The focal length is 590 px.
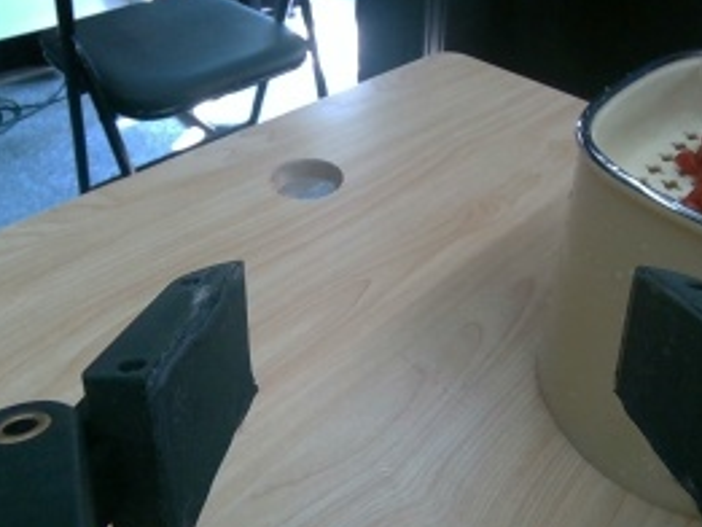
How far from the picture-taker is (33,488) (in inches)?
2.29

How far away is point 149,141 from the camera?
5.167 feet

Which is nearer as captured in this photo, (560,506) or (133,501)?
(133,501)

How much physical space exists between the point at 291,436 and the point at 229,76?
0.801m

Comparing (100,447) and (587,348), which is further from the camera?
(587,348)

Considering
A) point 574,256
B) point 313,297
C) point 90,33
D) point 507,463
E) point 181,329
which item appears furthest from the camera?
point 90,33

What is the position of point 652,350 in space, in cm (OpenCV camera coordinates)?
(4.7, 1.4, 8.8)

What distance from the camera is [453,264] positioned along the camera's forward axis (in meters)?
0.337

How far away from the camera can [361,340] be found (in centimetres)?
29.5

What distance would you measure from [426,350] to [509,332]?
1.80 inches

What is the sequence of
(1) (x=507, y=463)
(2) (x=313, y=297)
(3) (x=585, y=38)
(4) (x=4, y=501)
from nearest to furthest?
(4) (x=4, y=501) → (1) (x=507, y=463) → (2) (x=313, y=297) → (3) (x=585, y=38)

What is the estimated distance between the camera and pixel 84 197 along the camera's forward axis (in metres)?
0.394

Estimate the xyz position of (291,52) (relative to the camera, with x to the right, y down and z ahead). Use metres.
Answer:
(-0.098, -0.357, 1.010)

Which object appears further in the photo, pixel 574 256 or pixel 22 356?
pixel 22 356

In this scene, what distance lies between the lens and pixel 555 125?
458 mm

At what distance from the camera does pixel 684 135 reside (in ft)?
0.780

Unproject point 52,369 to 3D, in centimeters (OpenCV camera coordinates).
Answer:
(-14.3, 5.1, 28.5)

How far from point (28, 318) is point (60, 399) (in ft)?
0.206

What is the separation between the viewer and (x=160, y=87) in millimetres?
895

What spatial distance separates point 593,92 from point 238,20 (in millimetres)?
807

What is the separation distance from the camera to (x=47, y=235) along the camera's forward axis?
36.4 cm

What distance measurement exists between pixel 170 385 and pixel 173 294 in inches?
0.86

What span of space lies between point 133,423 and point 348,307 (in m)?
0.245
